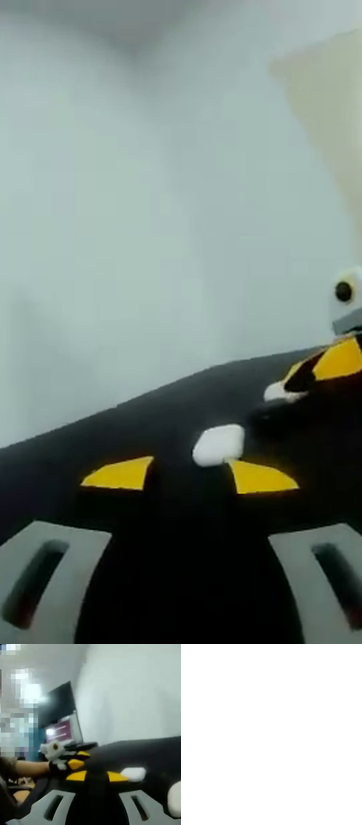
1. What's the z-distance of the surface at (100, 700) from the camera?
about 1003 millimeters
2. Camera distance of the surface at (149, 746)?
about 315 millimeters
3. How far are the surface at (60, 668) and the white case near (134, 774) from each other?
about 1966 millimeters
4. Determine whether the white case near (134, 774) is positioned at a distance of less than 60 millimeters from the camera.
no
